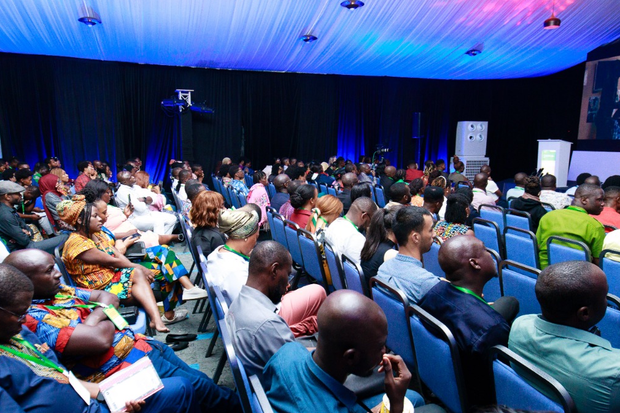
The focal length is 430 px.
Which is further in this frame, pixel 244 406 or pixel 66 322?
pixel 66 322

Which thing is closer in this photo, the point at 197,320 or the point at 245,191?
the point at 197,320

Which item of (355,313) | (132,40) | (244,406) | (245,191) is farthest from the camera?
(132,40)

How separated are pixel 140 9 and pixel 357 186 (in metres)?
6.76

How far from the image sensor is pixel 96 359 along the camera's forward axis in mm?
2130

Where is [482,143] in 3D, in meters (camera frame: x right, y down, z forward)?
(6.76, -2.45, 17.10)

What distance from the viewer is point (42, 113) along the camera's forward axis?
11.9 m

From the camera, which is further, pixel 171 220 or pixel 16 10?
pixel 16 10

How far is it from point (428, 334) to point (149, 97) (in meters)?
13.3

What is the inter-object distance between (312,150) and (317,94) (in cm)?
202

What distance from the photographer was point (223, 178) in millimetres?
9510

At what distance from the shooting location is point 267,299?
2.10 m

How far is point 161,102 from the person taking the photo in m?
13.4

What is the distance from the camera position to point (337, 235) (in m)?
3.83

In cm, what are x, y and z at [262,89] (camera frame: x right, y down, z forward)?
(-168, -407, 1496)

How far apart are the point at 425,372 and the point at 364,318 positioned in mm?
1044

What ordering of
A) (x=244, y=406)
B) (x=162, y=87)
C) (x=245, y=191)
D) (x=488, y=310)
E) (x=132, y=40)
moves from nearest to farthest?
(x=244, y=406), (x=488, y=310), (x=245, y=191), (x=132, y=40), (x=162, y=87)

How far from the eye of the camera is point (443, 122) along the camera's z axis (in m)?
17.7

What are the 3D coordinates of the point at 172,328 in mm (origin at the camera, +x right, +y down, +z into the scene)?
(-1260, 1120, 3895)

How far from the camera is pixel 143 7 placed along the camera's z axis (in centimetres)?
889

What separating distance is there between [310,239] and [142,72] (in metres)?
11.7

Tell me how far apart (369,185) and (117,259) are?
10.8 ft

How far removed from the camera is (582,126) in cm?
1262
